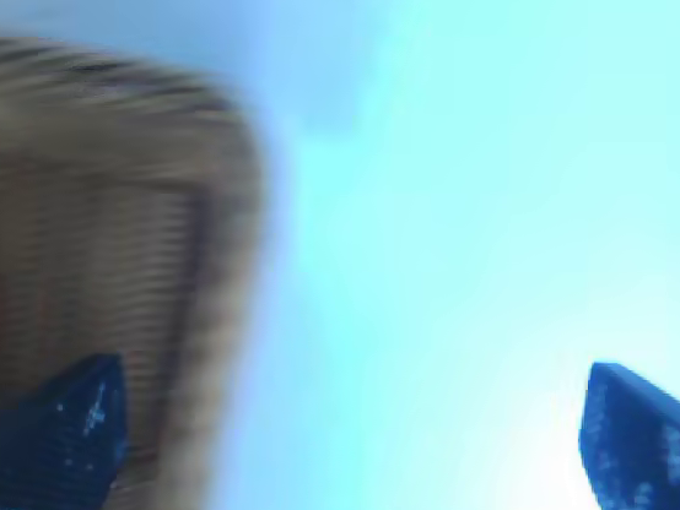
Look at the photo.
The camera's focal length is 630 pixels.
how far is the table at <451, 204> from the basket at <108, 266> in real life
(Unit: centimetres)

roughly 14.6 centimetres

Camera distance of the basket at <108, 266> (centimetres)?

Around 26.5 centimetres.

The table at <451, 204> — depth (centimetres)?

That's 26.8 centimetres.

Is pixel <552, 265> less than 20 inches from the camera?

yes

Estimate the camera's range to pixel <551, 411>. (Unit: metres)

It's about 0.274 metres away.

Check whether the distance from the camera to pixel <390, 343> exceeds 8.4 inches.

yes

